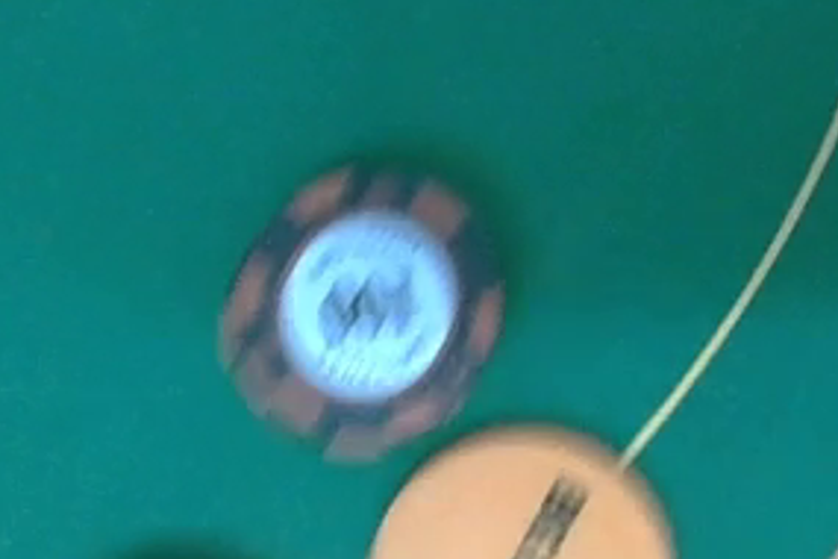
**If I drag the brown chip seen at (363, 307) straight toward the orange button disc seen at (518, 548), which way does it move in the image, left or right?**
right

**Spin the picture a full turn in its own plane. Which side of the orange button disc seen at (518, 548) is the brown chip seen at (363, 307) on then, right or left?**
left

